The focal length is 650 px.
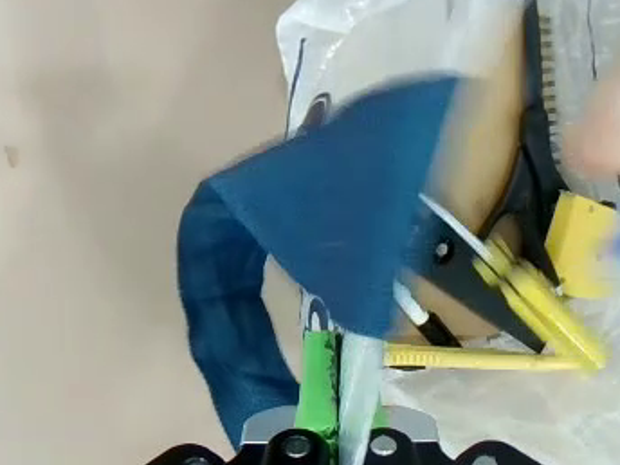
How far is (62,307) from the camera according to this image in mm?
365

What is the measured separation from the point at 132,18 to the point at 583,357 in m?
0.297

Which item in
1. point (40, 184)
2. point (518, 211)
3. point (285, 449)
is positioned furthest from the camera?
point (40, 184)

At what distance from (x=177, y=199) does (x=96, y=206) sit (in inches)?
1.88

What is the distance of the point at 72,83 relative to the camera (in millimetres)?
354

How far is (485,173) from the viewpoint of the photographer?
0.777 ft

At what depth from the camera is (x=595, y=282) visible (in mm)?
234

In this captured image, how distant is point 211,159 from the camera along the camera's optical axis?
370mm

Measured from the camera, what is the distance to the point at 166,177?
0.367 meters

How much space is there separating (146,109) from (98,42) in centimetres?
4.9

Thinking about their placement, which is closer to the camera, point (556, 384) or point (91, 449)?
point (556, 384)

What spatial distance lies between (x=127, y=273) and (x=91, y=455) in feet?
0.388

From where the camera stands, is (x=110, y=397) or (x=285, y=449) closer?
(x=285, y=449)

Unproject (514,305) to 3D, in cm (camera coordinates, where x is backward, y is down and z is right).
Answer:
(-22.7, 2.7, 7.4)

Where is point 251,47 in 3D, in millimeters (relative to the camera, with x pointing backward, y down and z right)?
(-367, -107, -35)

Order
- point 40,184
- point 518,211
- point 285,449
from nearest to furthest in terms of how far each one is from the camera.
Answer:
1. point 285,449
2. point 518,211
3. point 40,184

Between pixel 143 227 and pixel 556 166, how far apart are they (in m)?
0.233

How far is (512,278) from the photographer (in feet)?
0.747

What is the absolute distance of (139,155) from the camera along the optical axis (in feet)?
1.194

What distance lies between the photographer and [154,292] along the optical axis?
0.373 meters

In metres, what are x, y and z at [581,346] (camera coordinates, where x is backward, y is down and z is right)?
(-0.225, 0.043, 0.101)

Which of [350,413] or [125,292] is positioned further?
[125,292]

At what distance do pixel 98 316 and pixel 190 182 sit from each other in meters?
0.096
